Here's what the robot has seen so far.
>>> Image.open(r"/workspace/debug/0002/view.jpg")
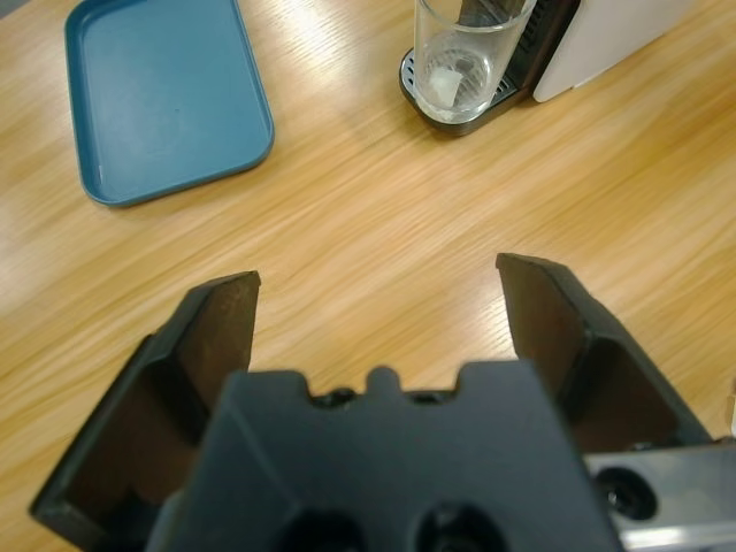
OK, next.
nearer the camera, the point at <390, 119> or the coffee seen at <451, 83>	coffee seen at <451, 83>
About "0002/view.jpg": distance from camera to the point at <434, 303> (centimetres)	27.2
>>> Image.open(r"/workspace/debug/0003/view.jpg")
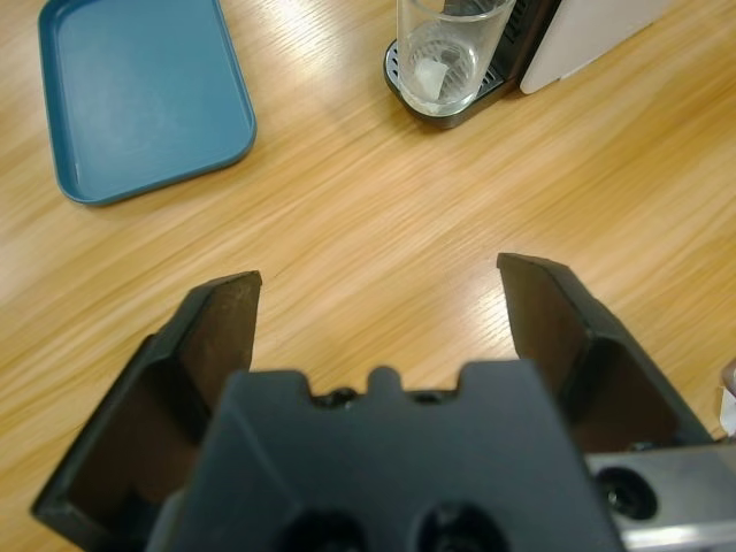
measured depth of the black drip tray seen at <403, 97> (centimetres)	27.2
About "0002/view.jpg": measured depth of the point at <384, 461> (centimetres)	4.6
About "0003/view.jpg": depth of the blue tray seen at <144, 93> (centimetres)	29.8
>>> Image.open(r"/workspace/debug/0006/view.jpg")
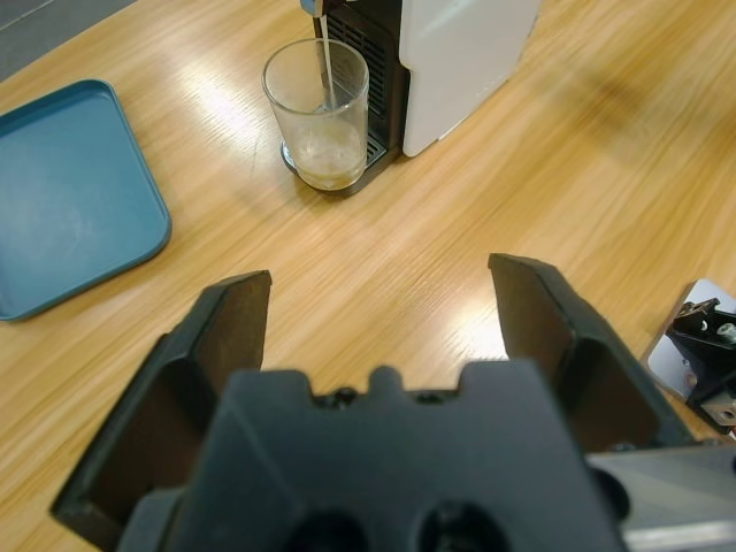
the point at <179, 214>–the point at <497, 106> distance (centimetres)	34.1
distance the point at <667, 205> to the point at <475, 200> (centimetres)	19.0
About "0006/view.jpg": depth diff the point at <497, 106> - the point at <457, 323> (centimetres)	7.9
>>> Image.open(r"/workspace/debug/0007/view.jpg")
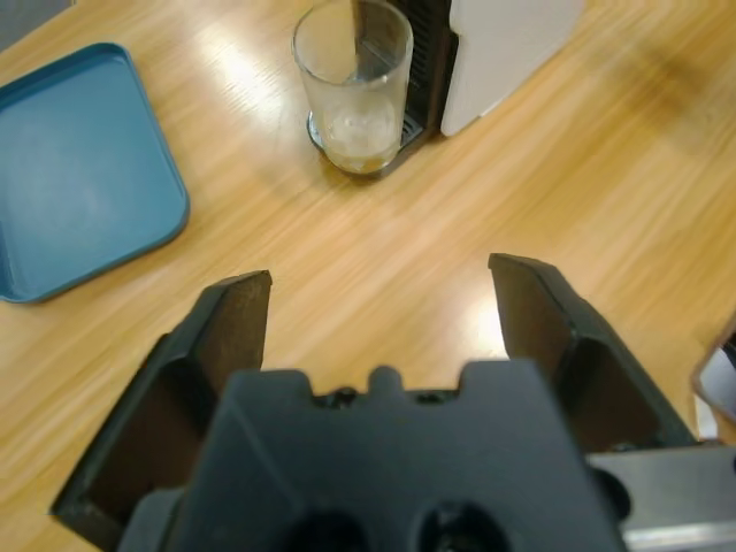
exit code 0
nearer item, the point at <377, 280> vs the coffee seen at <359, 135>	coffee seen at <359, 135>
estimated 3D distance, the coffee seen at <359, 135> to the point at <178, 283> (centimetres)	18.3
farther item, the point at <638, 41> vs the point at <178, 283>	point at <638, 41>
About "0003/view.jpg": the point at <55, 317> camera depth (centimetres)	26.7
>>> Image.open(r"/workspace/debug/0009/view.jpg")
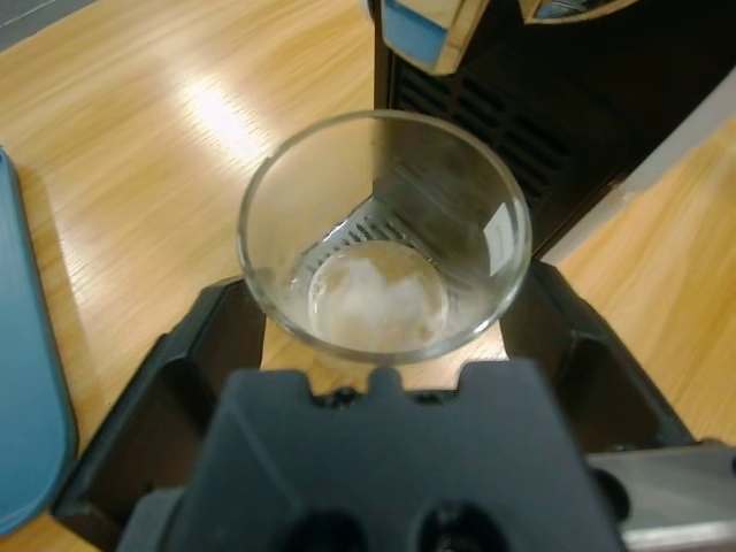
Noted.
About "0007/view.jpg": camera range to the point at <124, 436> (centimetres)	6.1
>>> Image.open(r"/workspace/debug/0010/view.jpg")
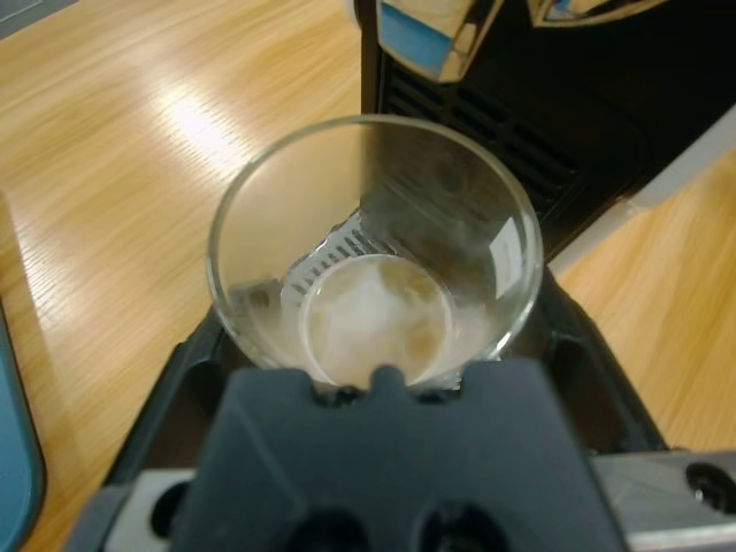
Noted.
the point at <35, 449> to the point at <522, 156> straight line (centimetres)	22.0
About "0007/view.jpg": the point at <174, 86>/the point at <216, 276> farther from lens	point at <174, 86>
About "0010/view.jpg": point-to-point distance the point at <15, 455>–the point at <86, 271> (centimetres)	9.1
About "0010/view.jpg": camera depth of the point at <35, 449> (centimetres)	14.2
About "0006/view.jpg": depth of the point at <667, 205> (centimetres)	33.0
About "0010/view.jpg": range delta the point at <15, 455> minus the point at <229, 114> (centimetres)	-8.5
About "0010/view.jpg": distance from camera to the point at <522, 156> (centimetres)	9.5
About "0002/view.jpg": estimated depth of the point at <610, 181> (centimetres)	28.6
